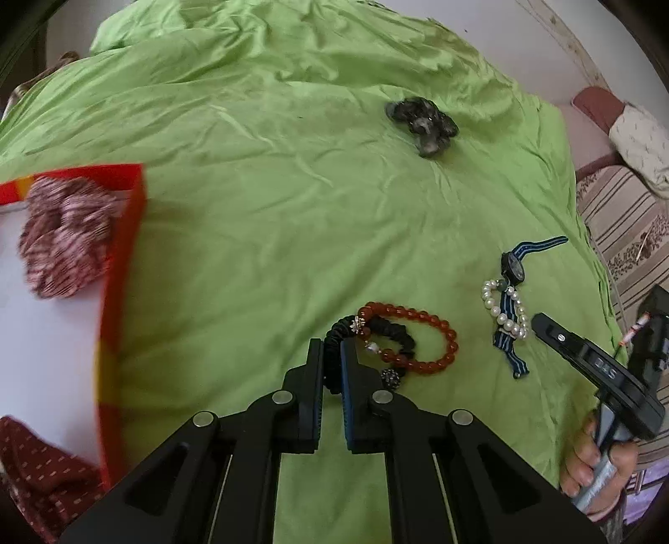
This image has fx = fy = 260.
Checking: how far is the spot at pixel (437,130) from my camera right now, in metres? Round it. Close to 0.27 metres.
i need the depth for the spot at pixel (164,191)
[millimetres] Around 145 millimetres.
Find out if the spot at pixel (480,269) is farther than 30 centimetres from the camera No.
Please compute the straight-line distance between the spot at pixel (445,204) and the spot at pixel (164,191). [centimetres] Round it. About 26 centimetres.
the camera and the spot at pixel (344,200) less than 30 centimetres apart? Yes.
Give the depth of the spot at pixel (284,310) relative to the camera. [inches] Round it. Close to 5 inches.
